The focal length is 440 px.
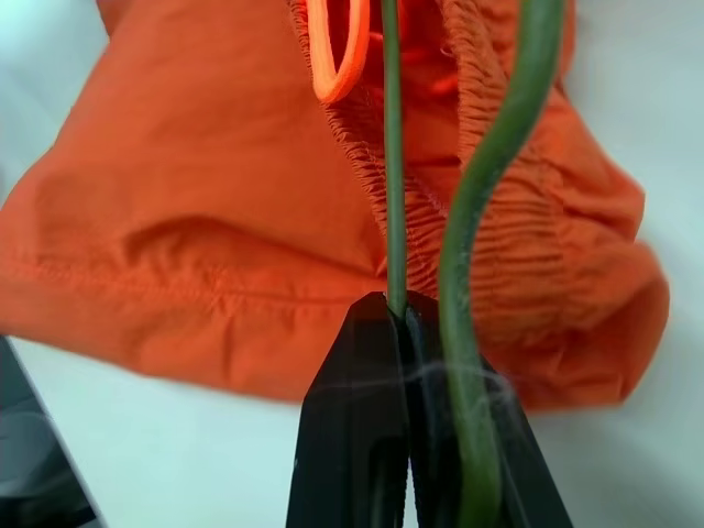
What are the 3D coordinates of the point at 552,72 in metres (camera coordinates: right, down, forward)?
(0.032, -0.030, 0.067)

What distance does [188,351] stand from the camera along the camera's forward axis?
0.144 m

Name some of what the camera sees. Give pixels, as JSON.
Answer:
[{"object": "straight wire", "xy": [393, 165]}]

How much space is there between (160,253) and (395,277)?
0.324 ft

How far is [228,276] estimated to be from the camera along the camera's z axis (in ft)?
0.471

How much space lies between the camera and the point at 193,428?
149 mm

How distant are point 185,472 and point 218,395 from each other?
0.028m

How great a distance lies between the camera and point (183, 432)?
14.9 centimetres

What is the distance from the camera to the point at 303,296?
137mm

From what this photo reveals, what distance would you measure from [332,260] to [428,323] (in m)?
0.067

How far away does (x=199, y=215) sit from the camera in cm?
14.6

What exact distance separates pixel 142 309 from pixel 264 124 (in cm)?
7.7

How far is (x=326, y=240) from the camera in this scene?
0.445 ft

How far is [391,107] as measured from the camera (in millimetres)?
88

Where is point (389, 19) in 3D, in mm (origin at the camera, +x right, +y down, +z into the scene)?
(9, -51, 89)
